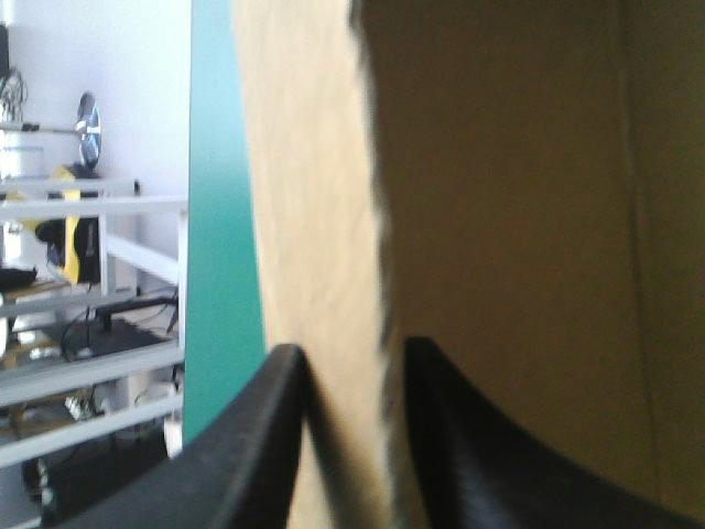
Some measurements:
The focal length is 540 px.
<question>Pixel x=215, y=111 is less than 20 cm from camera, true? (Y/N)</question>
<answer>N</answer>
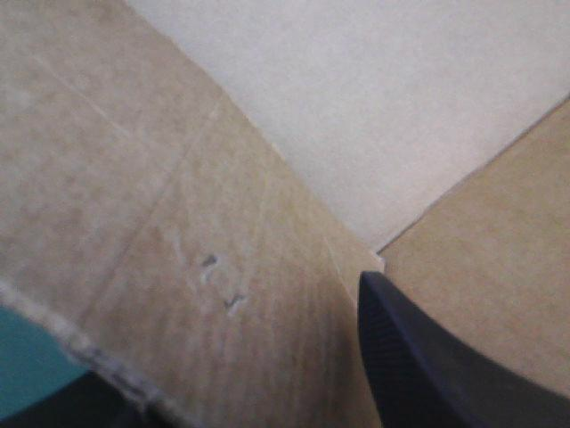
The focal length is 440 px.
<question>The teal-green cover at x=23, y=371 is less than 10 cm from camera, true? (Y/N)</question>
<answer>N</answer>
